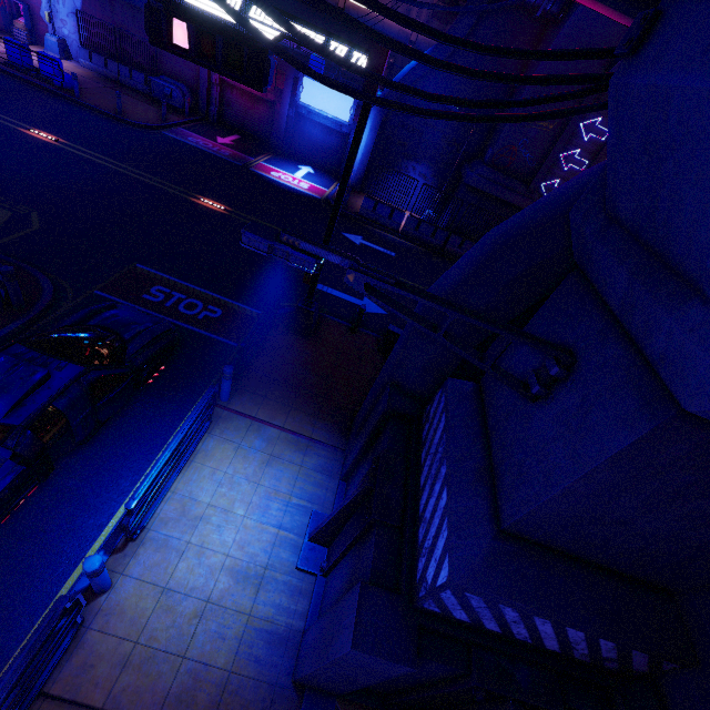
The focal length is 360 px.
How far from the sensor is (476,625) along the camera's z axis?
3.98 metres

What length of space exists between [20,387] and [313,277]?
676 cm

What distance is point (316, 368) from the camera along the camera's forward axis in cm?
1023

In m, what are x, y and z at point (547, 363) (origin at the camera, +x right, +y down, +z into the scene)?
(1.86, 0.08, 3.43)

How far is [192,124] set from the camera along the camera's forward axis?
22344mm

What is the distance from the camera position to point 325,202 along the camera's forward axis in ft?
66.6

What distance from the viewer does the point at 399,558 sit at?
4.53 m

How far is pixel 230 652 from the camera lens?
5332mm

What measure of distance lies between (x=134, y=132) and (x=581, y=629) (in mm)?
24878

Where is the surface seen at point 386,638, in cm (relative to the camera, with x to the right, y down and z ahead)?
(33, 298, 373)

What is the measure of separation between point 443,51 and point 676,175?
21.7m

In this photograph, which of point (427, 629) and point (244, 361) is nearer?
point (427, 629)

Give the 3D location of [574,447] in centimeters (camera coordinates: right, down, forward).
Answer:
(180, 76, 291)

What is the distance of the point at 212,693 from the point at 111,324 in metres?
6.87

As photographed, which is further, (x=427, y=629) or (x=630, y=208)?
(x=427, y=629)

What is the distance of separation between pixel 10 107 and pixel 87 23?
34.4 ft

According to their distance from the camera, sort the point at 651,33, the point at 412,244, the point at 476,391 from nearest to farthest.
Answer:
the point at 651,33
the point at 476,391
the point at 412,244

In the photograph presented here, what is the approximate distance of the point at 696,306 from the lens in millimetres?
2086

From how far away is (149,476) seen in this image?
217 inches

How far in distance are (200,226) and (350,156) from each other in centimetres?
842

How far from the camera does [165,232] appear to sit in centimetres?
1297

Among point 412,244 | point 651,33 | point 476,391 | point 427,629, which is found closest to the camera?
point 651,33
